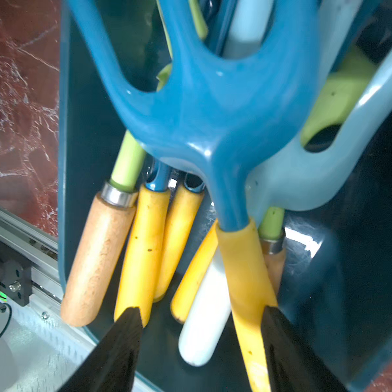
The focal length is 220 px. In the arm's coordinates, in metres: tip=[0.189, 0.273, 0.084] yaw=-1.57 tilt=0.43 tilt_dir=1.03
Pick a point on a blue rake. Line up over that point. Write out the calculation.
Blue rake: at (213, 112)
Going straight down, the gripper lands at: (219, 278)
Offset right in the image ≈ 0.005 m (as if seen from straight overhead; perspective puts the point's pixel left of the landing spot)
Offset up in the image ≈ 0.078 m
Image right, in the arm's axes = (cos(yaw), sin(yaw)) = (cos(-1.57), sin(-1.57)) = (0.001, -1.000)
Image up, in the arm's axes = (-sin(yaw), cos(yaw)) = (1.000, 0.001)
Move = offset right * image right + offset up * image up = 0.005 * (0.001, -1.000) + 0.078 * (1.000, 0.001) = (0.078, -0.005) m
New position = tip + move = (0.189, 0.273) + (0.078, -0.005) = (0.267, 0.268) m
Distance to move = sqrt(0.078^2 + (-0.005)^2) = 0.078 m
Lined up before moving (within 0.02 m)? 0.078 >= 0.02, so no
